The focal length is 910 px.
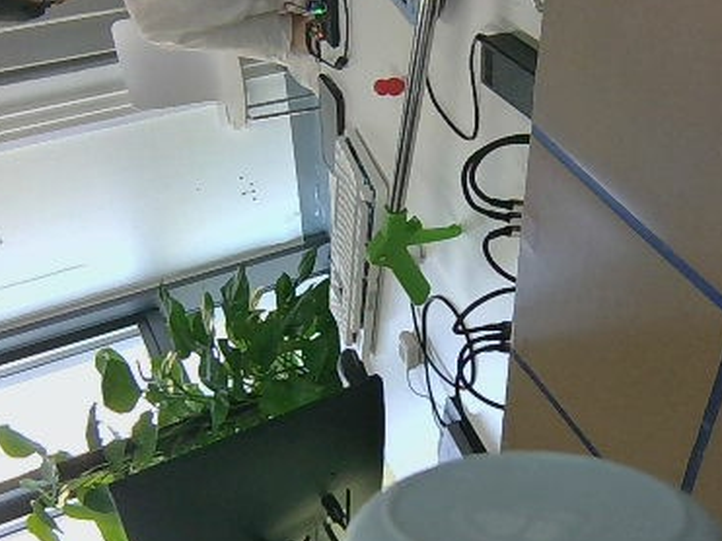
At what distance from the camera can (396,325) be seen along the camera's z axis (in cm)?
137.7

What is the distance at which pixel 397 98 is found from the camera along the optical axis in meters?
1.104

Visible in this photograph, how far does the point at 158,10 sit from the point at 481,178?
2.739ft

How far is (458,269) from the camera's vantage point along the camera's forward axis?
3.522 ft

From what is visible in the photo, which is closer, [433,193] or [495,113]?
[495,113]

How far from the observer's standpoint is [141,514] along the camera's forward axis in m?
1.007

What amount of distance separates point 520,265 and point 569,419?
141 millimetres

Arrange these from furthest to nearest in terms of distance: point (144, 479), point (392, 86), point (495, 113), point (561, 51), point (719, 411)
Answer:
1. point (392, 86)
2. point (144, 479)
3. point (495, 113)
4. point (561, 51)
5. point (719, 411)

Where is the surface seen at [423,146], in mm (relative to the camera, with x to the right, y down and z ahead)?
(74, -147, 1075)

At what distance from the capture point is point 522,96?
776 millimetres

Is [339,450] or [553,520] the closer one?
[553,520]

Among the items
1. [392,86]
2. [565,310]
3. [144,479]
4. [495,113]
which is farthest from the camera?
[392,86]

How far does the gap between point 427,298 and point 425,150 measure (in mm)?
178

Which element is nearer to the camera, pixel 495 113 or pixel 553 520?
pixel 553 520

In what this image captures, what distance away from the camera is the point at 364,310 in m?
1.465

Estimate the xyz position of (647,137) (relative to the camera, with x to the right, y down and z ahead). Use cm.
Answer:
(18.0, -8.4, 55.6)

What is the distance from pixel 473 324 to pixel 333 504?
12.73 inches

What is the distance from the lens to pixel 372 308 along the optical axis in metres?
1.463

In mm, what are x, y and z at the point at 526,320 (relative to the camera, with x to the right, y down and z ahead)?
(147, 44, 796)

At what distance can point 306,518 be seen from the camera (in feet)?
3.786

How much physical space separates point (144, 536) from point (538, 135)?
0.650 meters

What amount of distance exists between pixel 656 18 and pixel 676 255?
0.149m

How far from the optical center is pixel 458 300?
43.40 inches
